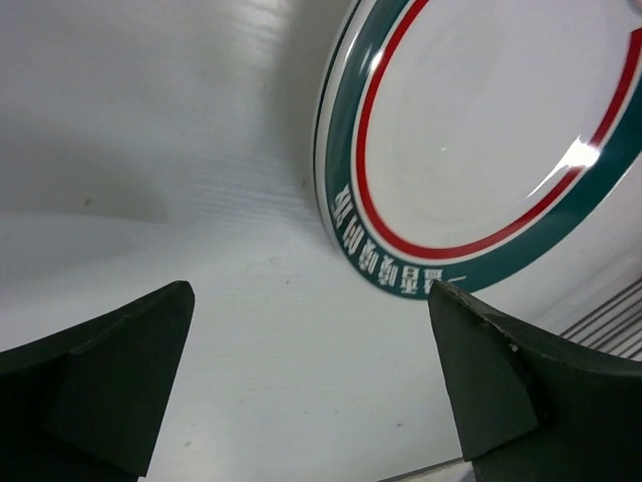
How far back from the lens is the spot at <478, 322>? 10.1 centimetres or so.
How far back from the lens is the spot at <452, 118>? 16.7 centimetres or so.
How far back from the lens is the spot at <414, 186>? 18.1 centimetres or so.
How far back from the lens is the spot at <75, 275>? 15.7 centimetres or so.
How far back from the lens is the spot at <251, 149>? 15.4 centimetres or so.
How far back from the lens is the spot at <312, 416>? 29.9 centimetres or so.
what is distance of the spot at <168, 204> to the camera It's about 15.5 centimetres away.
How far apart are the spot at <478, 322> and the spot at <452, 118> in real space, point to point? roughly 10.1 centimetres
